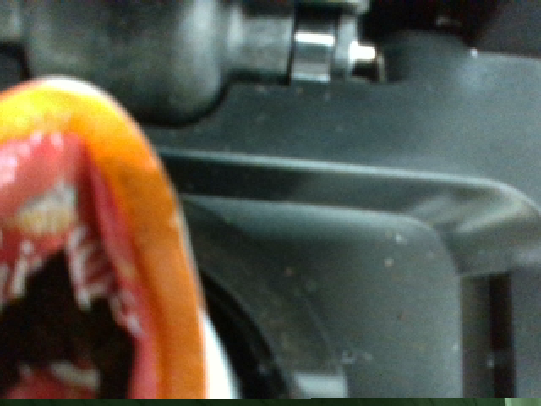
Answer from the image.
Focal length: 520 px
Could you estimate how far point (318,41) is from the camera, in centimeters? 6.3
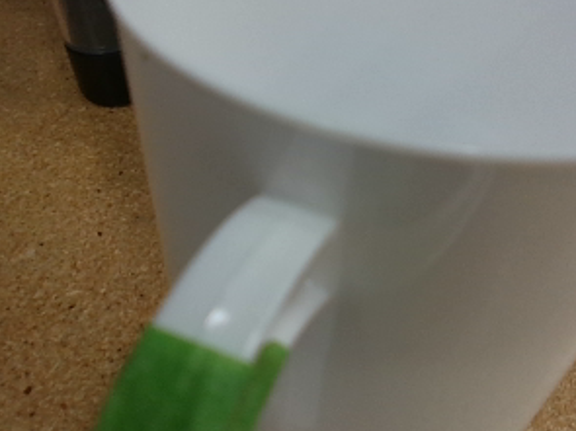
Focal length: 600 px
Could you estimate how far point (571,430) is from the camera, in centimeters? 18.0
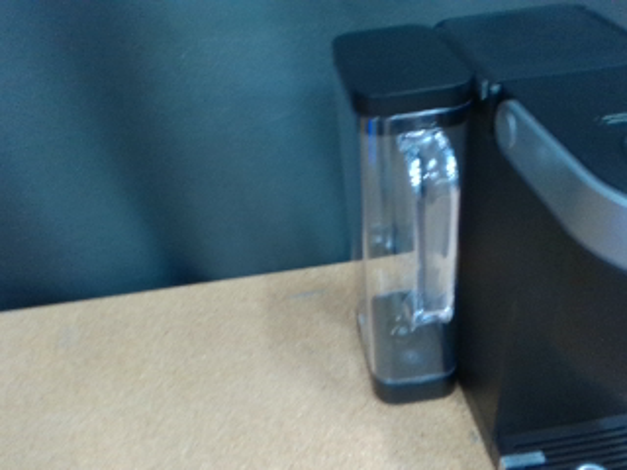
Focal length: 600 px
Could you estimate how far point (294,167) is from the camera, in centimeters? 64.0
